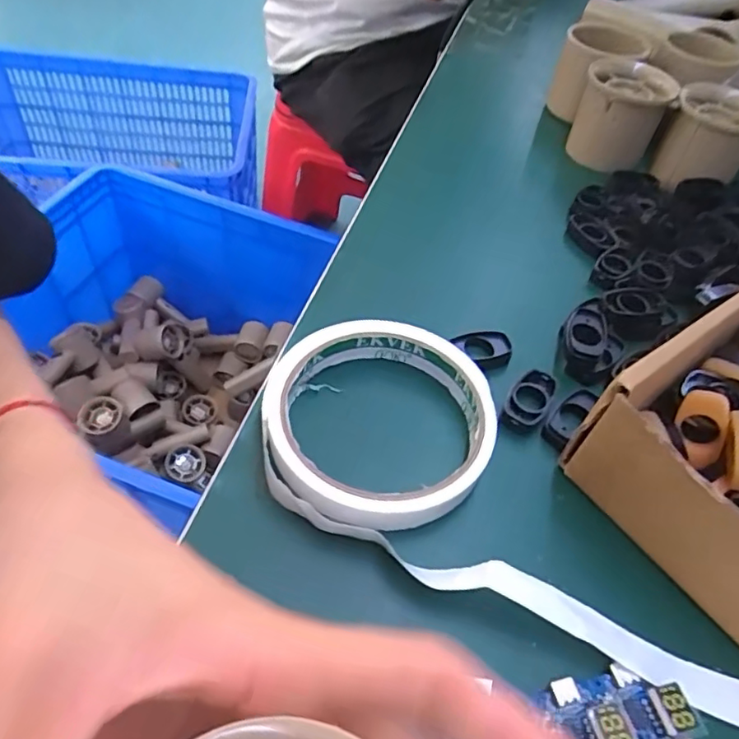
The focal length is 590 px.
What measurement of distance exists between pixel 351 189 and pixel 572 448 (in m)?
1.15

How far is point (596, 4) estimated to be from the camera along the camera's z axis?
495mm

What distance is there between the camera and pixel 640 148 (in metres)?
0.37

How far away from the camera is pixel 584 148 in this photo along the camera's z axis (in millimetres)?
390

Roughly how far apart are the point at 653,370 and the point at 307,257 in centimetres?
77.8

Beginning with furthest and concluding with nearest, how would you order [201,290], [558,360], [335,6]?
[201,290] > [335,6] > [558,360]

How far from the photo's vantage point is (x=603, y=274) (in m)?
0.32

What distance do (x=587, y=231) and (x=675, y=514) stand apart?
0.639ft

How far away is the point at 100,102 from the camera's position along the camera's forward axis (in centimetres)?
123.1

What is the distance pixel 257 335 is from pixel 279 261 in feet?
0.53

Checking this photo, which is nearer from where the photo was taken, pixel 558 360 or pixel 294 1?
pixel 558 360

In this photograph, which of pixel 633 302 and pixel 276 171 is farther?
pixel 276 171

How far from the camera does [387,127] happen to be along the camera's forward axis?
76.8cm

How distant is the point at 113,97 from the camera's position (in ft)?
4.04

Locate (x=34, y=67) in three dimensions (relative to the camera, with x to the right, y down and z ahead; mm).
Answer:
(-679, -614, 1191)

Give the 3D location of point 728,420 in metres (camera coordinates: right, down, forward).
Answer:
(0.141, 0.020, 0.230)

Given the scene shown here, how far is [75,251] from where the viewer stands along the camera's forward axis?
3.328 ft

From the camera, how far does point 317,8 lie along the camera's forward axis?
0.76m

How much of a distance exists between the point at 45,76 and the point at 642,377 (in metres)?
1.38

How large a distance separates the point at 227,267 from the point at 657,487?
2.988 feet

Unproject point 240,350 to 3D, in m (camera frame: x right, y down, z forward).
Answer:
(-0.226, -0.034, 1.031)

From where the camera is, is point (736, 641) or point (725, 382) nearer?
point (736, 641)

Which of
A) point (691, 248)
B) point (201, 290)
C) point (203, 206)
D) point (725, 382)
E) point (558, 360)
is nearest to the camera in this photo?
point (725, 382)
